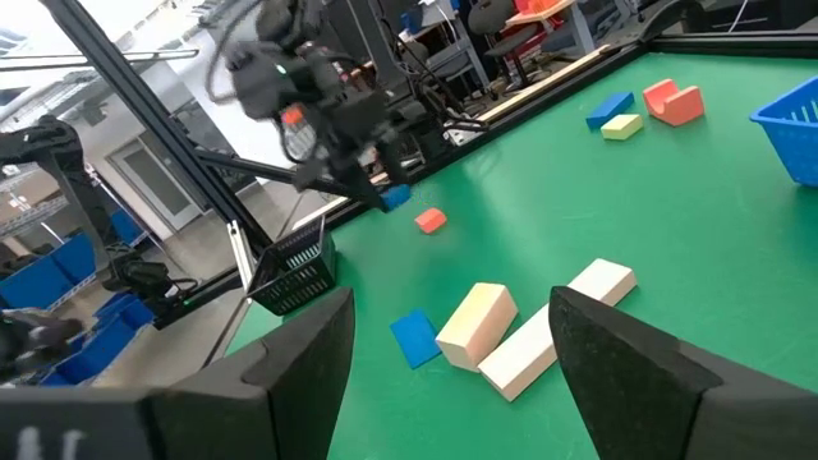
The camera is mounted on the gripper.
Q: Advance the TCP 9.6 cm along its approach direction: would it remain short of the tan block @ (469, 336)? Reply YES or NO.
A: YES
Q: Tell me whether the tan block @ (469, 336) is left or right of the end effector. Reply in plain English.
A: With respect to the fingers, the tan block @ (469, 336) is located on the right.
Q: What is the distance that the fingertips are from the blue block @ (413, 330)? Reply in plain English.
A: The gap from the gripper tips to the blue block @ (413, 330) is around 24.2 cm.
Q: up or down in the cam view to aim at the tan block @ (469, 336)
Reply in plain English.
A: Going by the hand-eye camera, the hand must shift toward the tan block @ (469, 336) down.
